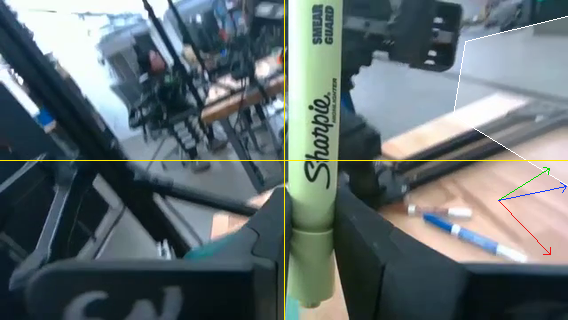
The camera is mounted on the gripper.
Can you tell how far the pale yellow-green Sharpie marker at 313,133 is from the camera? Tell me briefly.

Maybe 0.3 ft.

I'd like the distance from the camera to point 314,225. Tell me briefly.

Around 0.3 ft.

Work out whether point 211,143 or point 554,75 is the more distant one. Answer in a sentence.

Point 211,143 is the farther one.

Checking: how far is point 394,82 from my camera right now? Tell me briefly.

About 10.5 ft.

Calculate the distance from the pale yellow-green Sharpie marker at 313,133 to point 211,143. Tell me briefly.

About 11.5 ft, straight-line.

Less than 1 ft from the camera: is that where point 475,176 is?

no

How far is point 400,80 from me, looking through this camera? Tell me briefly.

10.4 ft from the camera.

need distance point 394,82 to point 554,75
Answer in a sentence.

The distance is about 4.4 ft.

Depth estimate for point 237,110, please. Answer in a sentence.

The depth is 5.7 ft.

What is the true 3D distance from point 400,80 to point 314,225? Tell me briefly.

Just about 11.3 ft.

